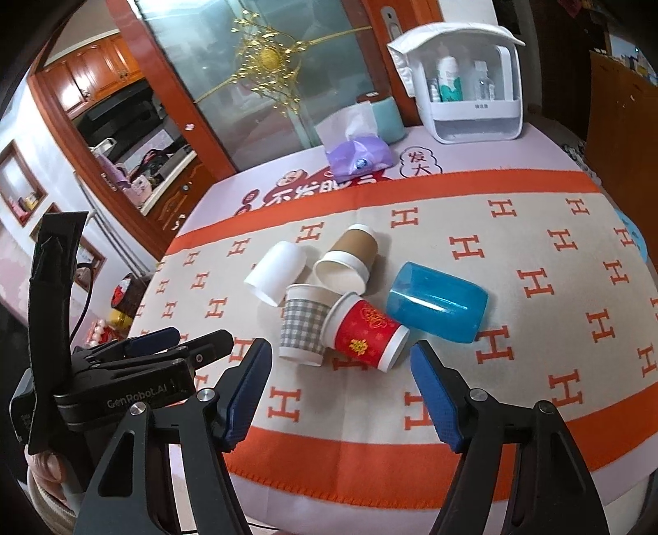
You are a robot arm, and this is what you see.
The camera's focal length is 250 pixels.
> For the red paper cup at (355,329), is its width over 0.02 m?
yes
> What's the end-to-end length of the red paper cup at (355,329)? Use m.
0.086 m
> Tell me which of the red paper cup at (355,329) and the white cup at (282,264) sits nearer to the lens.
the red paper cup
